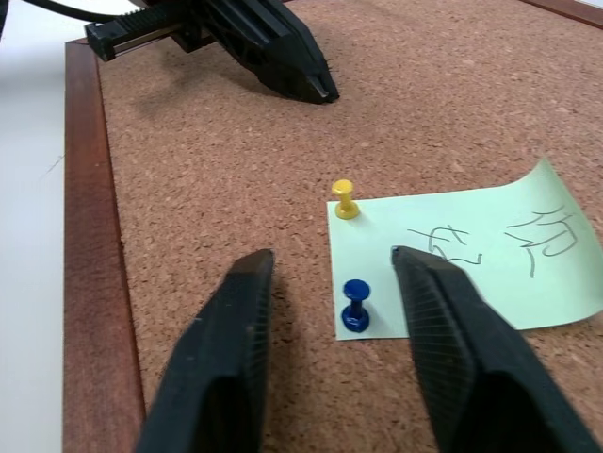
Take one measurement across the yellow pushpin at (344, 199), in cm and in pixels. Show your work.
True size ≈ 1.4 cm
Endpoints: (339, 179), (349, 219)
Size in pixels = sqrt((349 - 339)^2 + (219 - 179)^2) = 41 px
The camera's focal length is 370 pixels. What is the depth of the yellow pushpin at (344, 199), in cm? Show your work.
Distance = focal length * true size / size in pixels = 370 * 1.4 / 41 = 12.6 cm
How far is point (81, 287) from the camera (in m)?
0.111
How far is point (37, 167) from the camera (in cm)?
17.0
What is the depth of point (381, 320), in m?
0.097
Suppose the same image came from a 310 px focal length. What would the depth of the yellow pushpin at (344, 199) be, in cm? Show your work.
Distance = focal length * true size / size in pixels = 310 * 1.4 / 41 = 10.6 cm
